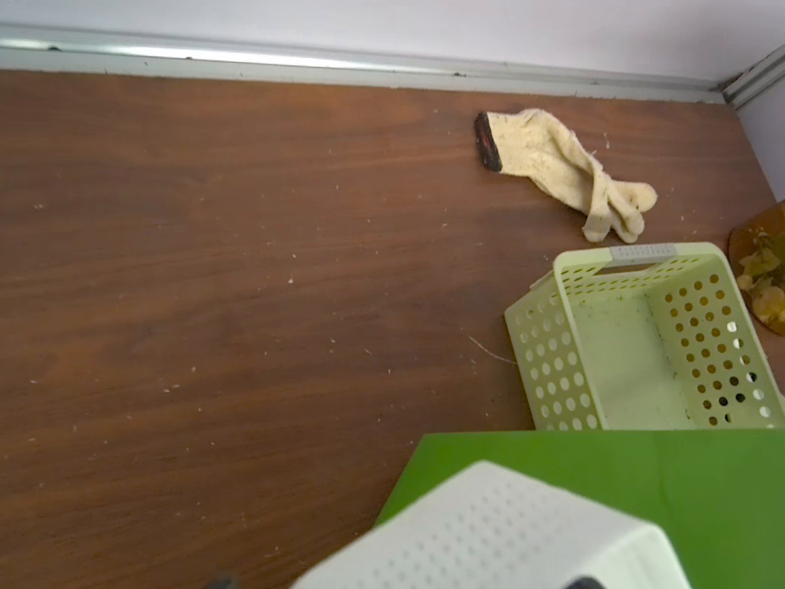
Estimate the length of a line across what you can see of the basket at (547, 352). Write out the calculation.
Actual size: about 22.6 cm
Edges: (510, 340), (755, 334)
Size in pixels = sqrt((755 - 510)^2 + (340 - 334)^2) = 245 px
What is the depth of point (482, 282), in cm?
43.8
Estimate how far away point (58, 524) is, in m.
0.27
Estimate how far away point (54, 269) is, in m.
0.31
